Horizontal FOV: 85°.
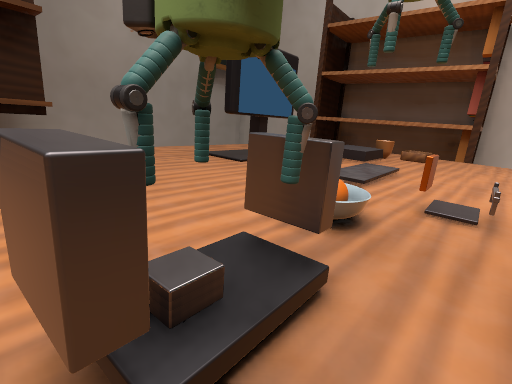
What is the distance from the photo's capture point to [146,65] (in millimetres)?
151

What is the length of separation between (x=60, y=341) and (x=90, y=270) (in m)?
0.034

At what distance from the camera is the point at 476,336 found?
0.244 metres

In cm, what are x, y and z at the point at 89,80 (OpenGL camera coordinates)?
(-130.5, 87.4, -218.2)

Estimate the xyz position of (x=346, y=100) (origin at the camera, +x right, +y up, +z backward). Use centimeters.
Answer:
(86.8, 87.7, -267.0)

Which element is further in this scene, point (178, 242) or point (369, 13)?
point (369, 13)

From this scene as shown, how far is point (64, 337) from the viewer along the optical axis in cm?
10.8

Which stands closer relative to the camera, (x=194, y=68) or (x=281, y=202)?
(x=281, y=202)

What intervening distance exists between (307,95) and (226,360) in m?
0.179

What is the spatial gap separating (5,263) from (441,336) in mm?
437

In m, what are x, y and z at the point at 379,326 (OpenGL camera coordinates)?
(0.110, -0.120, -0.247)

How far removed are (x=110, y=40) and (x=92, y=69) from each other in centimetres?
28.5

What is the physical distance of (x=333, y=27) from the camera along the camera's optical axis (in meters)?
2.177

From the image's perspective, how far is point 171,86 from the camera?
2.730m

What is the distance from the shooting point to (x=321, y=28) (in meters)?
2.718

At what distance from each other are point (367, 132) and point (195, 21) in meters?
2.703

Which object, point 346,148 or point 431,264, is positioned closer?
point 431,264

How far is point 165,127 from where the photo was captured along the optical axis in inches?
109.32

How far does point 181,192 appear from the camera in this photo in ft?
2.024

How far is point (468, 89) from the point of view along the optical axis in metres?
2.083

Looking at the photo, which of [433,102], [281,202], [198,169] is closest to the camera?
[281,202]

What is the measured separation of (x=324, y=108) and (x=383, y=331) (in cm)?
246.3

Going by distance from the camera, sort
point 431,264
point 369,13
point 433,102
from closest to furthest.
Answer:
point 431,264, point 433,102, point 369,13
